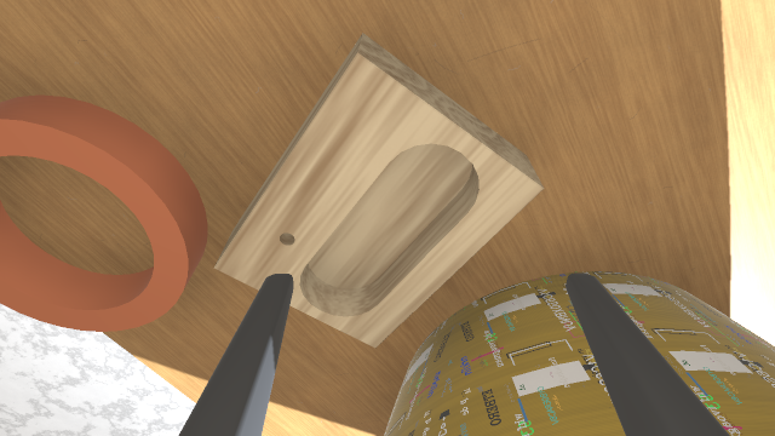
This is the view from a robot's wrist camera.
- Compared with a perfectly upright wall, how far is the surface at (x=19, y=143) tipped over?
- 90 degrees
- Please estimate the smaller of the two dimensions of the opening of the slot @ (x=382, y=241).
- 3.6 centimeters
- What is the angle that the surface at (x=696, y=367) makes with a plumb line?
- 14 degrees
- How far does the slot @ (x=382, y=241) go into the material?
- 1.8 centimeters
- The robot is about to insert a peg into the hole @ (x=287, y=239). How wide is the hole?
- 0.6 centimeters
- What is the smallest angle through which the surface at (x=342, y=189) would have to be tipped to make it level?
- 0 degrees
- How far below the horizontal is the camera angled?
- 56 degrees
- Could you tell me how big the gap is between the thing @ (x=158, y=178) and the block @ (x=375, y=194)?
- 1.1 centimeters
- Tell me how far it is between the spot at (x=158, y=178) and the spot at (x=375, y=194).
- 8.4 centimeters
